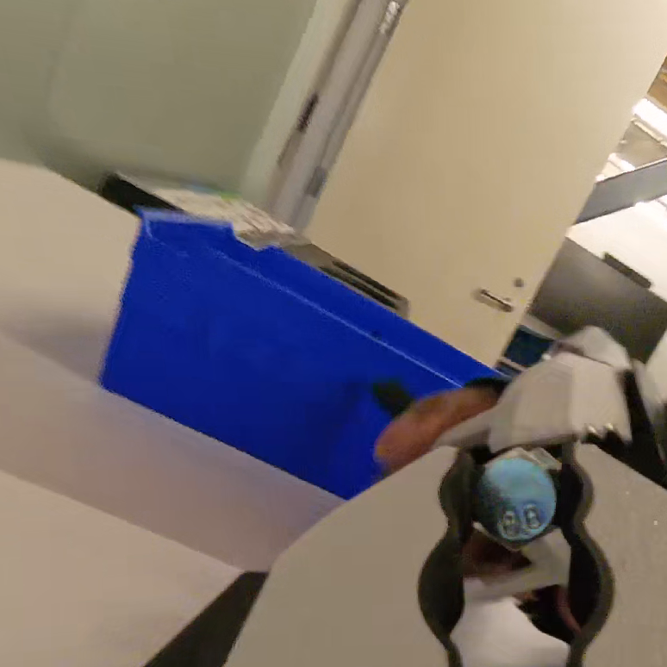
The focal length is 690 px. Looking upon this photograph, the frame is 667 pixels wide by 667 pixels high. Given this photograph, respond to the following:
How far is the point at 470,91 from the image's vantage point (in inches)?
112.65

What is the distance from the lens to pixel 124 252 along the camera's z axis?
86.4 centimetres

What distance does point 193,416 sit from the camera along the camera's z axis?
1.463ft

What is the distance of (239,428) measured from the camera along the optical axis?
44.3 cm

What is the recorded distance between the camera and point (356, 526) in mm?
104

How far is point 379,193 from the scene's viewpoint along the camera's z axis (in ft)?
9.666

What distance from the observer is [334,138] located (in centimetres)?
304.6
